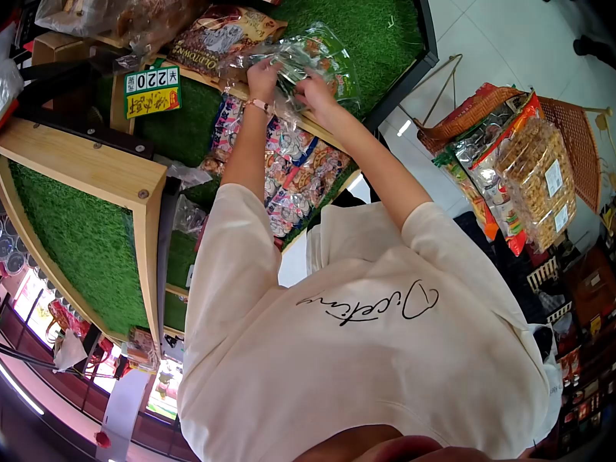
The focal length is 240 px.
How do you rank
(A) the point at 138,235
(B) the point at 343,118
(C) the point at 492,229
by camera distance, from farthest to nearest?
(C) the point at 492,229 > (B) the point at 343,118 > (A) the point at 138,235

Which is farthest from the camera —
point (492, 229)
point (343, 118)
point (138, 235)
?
point (492, 229)

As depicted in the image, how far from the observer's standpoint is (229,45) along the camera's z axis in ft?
1.250

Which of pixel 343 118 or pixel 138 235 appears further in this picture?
pixel 343 118

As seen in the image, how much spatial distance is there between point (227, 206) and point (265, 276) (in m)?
0.105

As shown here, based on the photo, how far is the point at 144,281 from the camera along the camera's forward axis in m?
0.300

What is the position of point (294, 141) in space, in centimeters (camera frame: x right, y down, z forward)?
(-3.1, -21.6, 54.1)

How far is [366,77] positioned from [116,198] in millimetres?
585

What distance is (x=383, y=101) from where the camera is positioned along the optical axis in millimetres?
456

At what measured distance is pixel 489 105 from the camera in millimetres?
410

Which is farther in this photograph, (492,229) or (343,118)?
(492,229)

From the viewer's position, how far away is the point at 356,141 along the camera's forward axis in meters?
0.334

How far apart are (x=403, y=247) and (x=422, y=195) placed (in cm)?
7.8

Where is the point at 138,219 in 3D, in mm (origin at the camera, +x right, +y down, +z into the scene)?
(-172, -12, 195)

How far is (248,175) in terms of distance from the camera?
1.088 feet

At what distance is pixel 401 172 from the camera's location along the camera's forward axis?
0.306 m

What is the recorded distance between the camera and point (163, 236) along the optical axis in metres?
0.290

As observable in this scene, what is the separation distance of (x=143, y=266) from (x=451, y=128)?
0.741 m

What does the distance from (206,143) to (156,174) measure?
0.434 meters

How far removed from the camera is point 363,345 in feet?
0.680

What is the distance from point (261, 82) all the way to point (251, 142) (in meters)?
0.140

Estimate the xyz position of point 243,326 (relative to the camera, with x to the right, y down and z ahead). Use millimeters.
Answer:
(-65, 98, 223)
